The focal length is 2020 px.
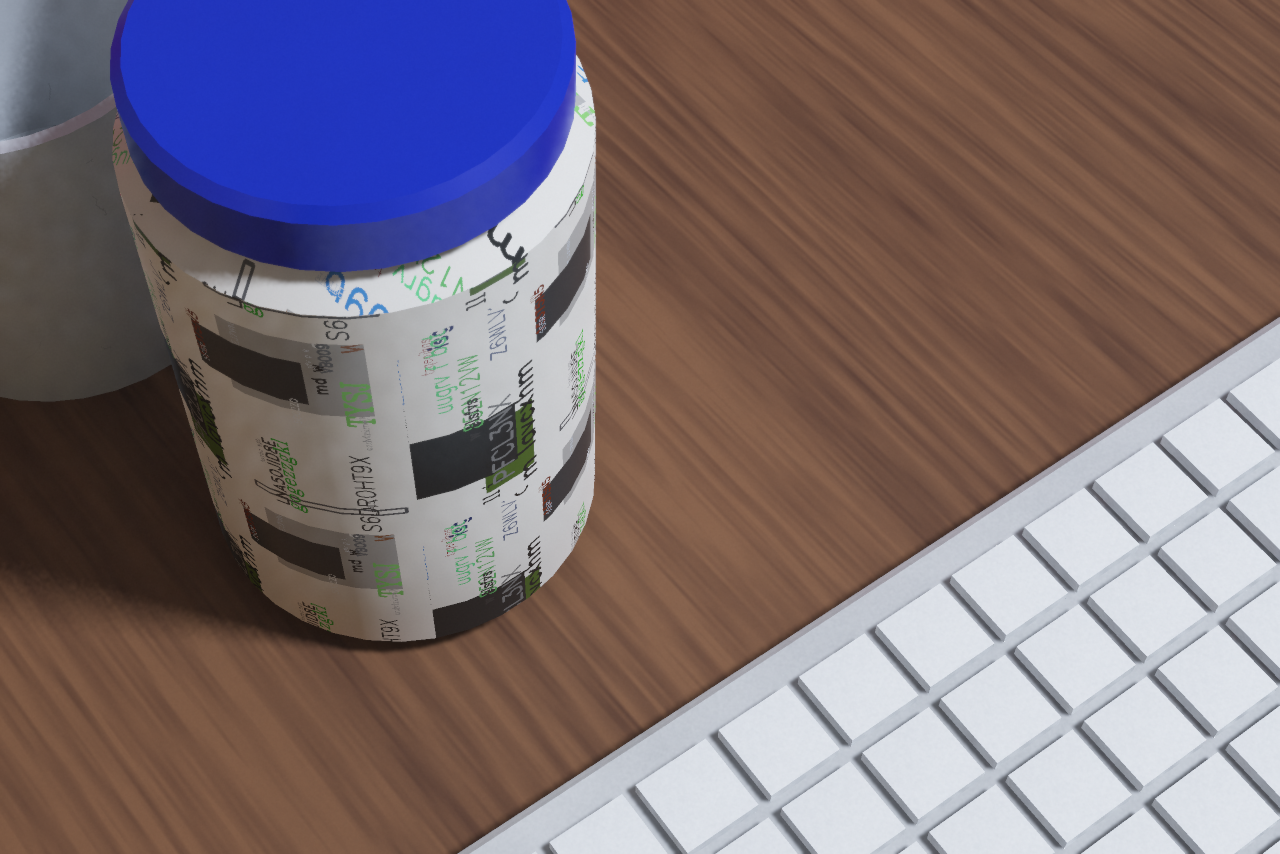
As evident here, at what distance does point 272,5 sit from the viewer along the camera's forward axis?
31.6cm

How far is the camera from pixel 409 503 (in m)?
0.354

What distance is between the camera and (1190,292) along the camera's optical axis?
45.5 centimetres

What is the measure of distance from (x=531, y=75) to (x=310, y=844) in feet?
0.513

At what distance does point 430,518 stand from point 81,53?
0.162 metres

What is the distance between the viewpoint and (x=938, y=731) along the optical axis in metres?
0.376

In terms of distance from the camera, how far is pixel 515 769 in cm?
38.8

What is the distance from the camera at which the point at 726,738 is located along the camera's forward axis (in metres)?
0.374

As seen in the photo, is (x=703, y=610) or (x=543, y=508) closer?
(x=543, y=508)

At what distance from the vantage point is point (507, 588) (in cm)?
39.3

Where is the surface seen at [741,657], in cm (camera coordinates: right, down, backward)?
(2.0, 4.6, -40.3)

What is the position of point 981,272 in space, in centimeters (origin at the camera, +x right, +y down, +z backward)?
(7.7, -3.5, -45.7)

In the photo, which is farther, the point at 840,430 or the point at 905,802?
the point at 840,430

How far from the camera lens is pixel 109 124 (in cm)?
37.7

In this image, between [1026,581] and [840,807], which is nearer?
[840,807]

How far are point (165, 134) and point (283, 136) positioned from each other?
1.8cm

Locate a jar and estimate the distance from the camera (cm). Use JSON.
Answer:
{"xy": [372, 290], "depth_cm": 30.7}

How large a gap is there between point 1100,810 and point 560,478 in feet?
0.381
